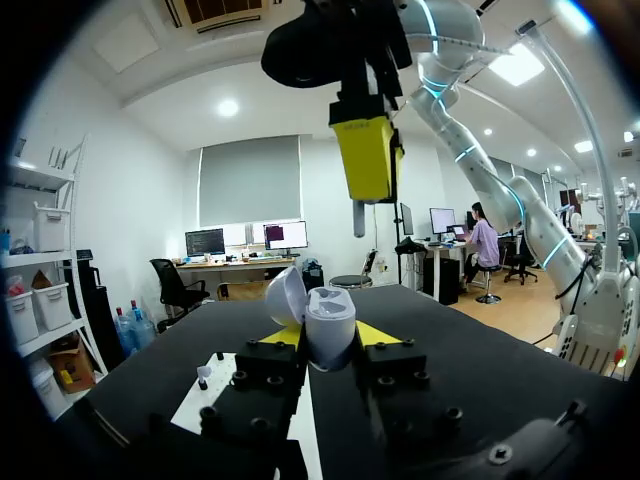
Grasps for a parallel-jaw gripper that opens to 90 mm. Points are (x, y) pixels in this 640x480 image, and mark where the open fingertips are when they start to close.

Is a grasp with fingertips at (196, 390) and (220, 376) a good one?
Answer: Yes

